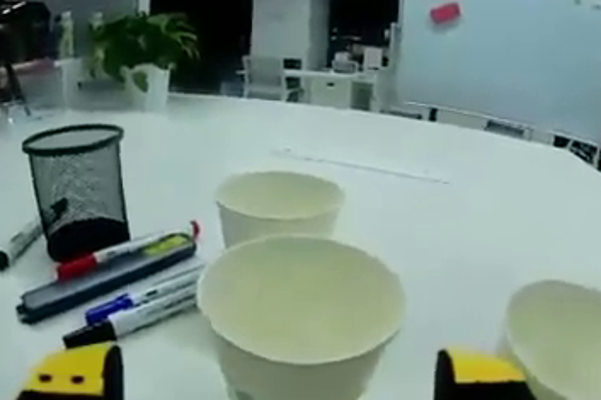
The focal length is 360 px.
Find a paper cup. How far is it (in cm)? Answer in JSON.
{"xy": [263, 205], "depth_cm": 22.8}
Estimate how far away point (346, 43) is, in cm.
550.0
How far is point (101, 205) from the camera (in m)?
0.257
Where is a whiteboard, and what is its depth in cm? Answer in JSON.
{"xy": [528, 51], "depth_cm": 97.7}
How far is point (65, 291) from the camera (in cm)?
20.3
